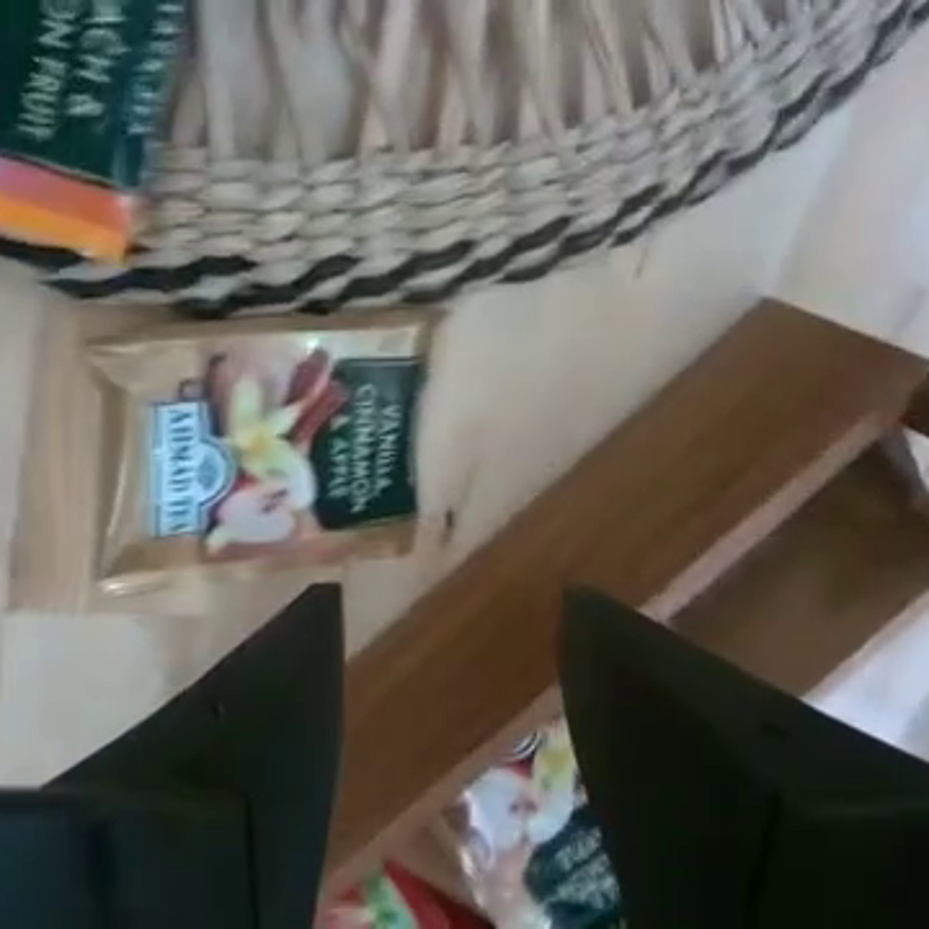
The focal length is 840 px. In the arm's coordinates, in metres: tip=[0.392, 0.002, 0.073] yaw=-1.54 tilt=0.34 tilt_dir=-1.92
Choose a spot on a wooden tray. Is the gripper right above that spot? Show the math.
Wooden tray: at (718, 507)
Spot straight below the gripper: (305, 389)
Error right in the image ≈ 0.084 m
Error up in the image ≈ -0.027 m
Image right, in the arm's axes = (cos(yaw), sin(yaw)) = (cos(-1.54), sin(-1.54)) = (0.031, -1.000)
Image up, in the arm's axes = (-sin(yaw), cos(yaw)) = (1.000, 0.031)
Move = error right × image right + error up × image up = 0.084 × (0.031, -1.000) + (-0.027) × (1.000, 0.031) = (-0.024, -0.085) m
New position = tip + move = (0.392, 0.002) + (-0.024, -0.085) = (0.368, -0.083) m
Distance to move = √((-0.024)² + (-0.085)²) = 0.088 m
Lined up (within 0.02 m)? 0.088 ≥ 0.02, so no
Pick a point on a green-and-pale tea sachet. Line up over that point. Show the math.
Green-and-pale tea sachet: at (259, 458)
Spot straight below the gripper: (305, 389)
Error right in the image ≈ -0.011 m
Error up in the image ≈ -0.014 m
Image right, in the arm's axes = (cos(yaw), sin(yaw)) = (cos(-1.54), sin(-1.54)) = (0.031, -1.000)
Image up, in the arm's axes = (-sin(yaw), cos(yaw)) = (1.000, 0.031)
Move = error right × image right + error up × image up = -0.011 × (0.031, -1.000) + (-0.014) × (1.000, 0.031) = (-0.014, 0.011) m
New position = tip + move = (0.392, 0.002) + (-0.014, 0.011) = (0.378, 0.013) m
Distance to move = √((-0.014)² + 0.011²) = 0.018 m
Lined up already (within 0.02 m)? 0.018 < 0.02, so yes
